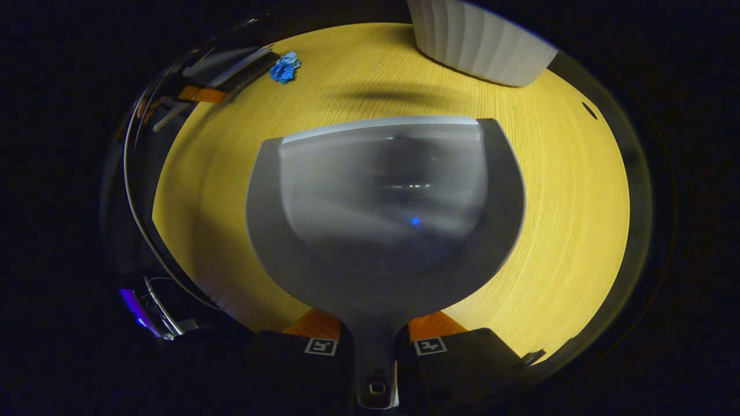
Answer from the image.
line length the spot at pixel (217, 225) to the spot at pixel (405, 121) (centimetres) ... 25.5
the spot at pixel (463, 103) camera distance (centimetres) ... 13.4
the spot at pixel (217, 225) depth value (centimetres) ... 17.7
farther object (the spot at pixel (240, 178) | the spot at pixel (271, 240)) ... spot at pixel (240, 178)
